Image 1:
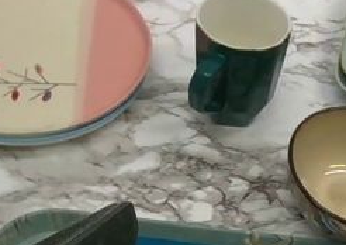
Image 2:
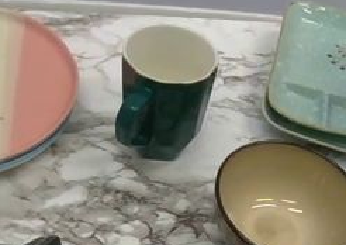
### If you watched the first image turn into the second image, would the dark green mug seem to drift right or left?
Left.

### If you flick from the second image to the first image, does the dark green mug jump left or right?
Right.

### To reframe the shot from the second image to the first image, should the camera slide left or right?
Left.

